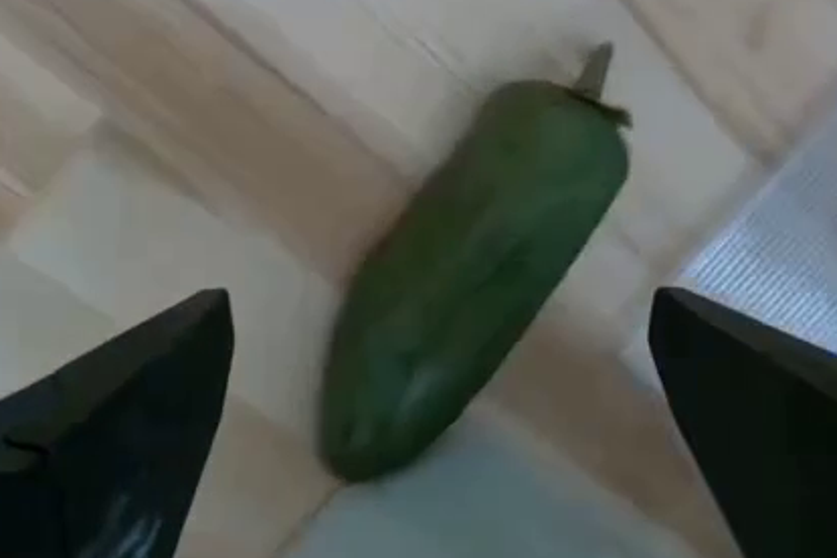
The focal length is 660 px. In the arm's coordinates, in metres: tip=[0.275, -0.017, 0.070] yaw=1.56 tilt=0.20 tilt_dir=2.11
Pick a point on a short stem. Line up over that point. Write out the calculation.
Short stem: pixel (595, 71)
Where the gripper would land: (373, 209)
Offset right in the image ~ 0.062 m
Offset up in the image ~ 0.038 m
Image right, in the arm's axes = (cos(yaw), sin(yaw)) = (cos(1.56), sin(1.56)) = (0.011, 1.000)
Image up, in the arm's axes = (-sin(yaw), cos(yaw)) = (-1.000, 0.011)
Move = offset right * image right + offset up * image up = 0.062 * (0.011, 1.000) + 0.038 * (-1.000, 0.011) = (-0.037, 0.062) m
New position = tip + move = (0.275, -0.017) + (-0.037, 0.062) = (0.238, 0.045) m
Distance to move = sqrt((-0.037)**2 + 0.062**2) = 0.072 m
Already lined up (within 0.02 m)? 0.072 >= 0.02, so no
